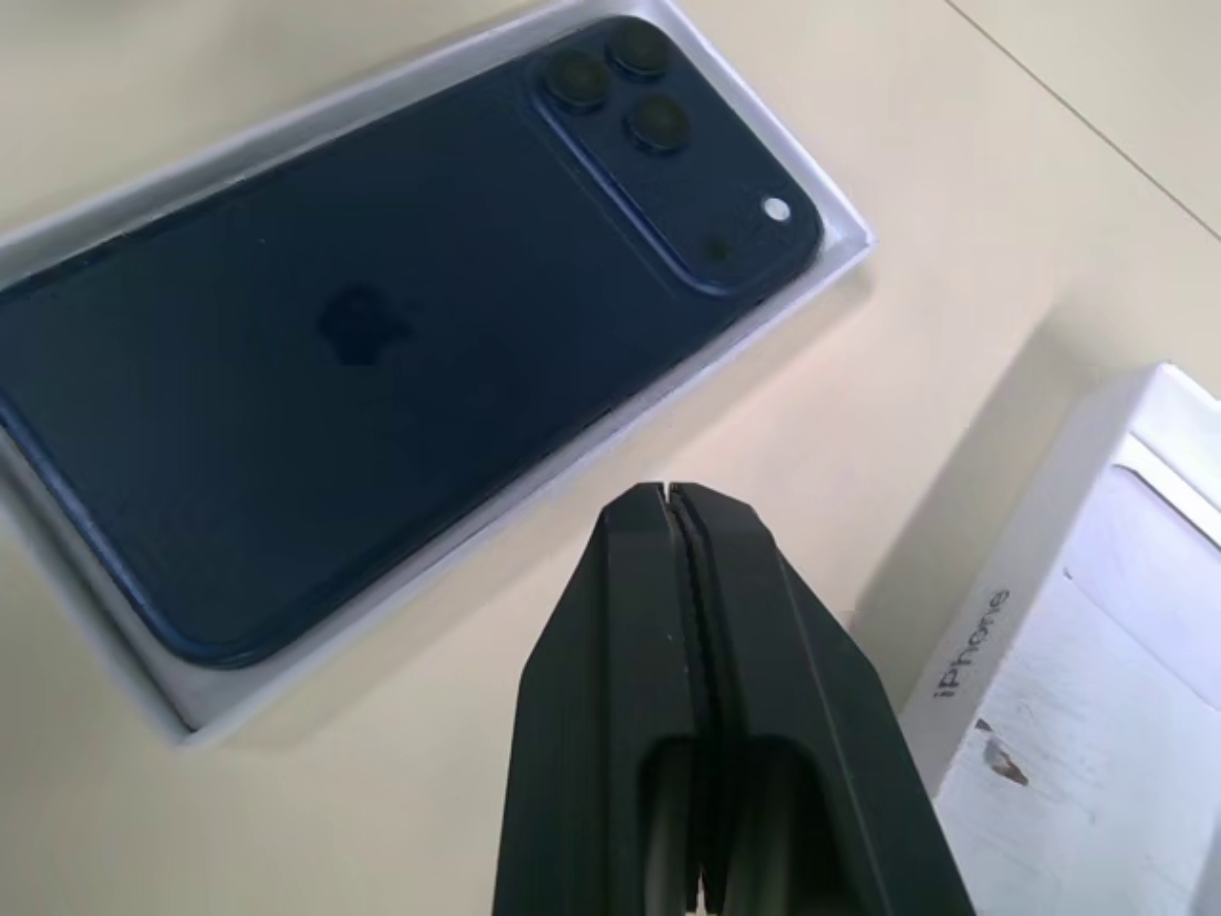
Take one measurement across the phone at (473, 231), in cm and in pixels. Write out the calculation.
Real size ≈ 16.9 cm
Edges: (71, 521), (697, 71)
Size in the image = √((697 - 71)² + (521 - 71)²) = 771 px
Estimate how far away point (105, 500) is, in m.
0.126
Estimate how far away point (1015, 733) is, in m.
0.154
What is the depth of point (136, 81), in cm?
15.9
